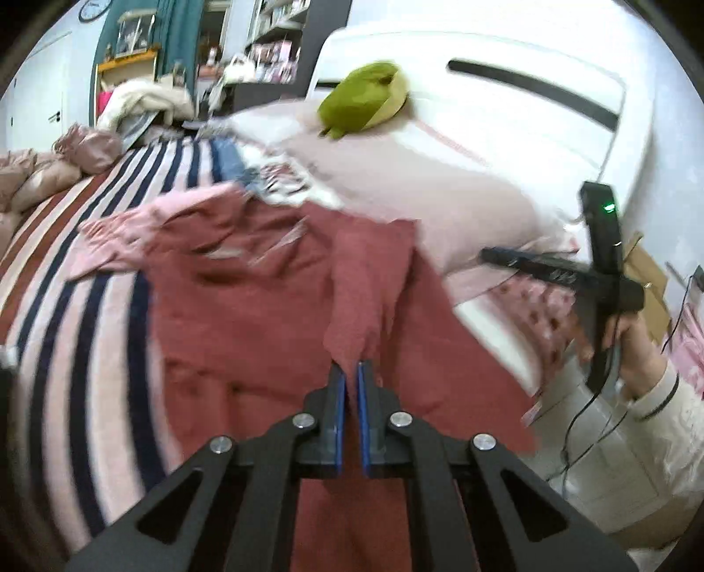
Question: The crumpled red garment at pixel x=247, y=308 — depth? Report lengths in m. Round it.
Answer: 0.22 meters

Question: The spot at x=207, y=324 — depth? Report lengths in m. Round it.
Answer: 0.19 meters

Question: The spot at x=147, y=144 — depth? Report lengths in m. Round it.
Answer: 1.12 meters

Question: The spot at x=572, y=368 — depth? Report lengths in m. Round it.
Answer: 0.33 meters

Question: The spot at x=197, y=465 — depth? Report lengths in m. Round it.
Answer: 0.05 meters

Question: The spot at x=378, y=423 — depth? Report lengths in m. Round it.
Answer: 0.08 meters

